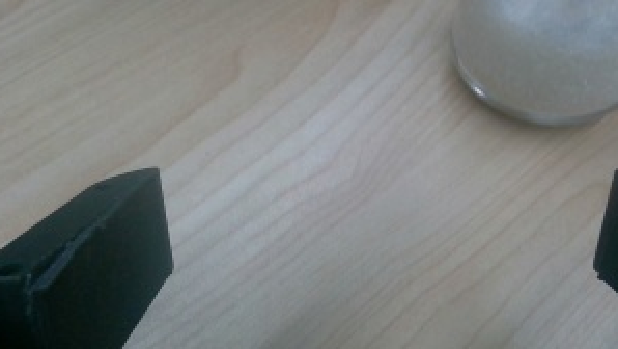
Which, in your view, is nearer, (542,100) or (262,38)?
(542,100)

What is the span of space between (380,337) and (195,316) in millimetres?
69

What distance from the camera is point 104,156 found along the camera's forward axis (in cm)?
20.2

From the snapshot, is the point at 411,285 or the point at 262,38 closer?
the point at 411,285

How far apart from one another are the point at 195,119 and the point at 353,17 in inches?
3.74

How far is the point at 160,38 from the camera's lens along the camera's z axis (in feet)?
0.76

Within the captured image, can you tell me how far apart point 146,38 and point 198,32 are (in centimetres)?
2.5

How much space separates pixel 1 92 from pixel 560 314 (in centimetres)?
26.1

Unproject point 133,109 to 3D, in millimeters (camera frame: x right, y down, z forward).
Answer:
(-79, -30, 212)

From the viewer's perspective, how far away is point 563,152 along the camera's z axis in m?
0.19

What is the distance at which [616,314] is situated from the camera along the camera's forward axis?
15.8 cm

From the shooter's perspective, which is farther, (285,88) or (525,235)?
(285,88)

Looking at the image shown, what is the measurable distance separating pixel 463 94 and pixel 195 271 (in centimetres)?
13.9

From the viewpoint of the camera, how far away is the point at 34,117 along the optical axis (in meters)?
0.21

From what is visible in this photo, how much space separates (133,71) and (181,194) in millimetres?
71

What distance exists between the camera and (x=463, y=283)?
0.548ft

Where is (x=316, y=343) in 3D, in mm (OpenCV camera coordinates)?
(3, 61, 162)

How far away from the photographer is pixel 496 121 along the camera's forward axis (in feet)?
0.64

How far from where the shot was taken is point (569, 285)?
16.3 cm

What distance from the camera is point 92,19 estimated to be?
0.24 m

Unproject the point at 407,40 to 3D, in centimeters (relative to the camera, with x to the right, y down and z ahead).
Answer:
(4.9, -6.6, 22.1)
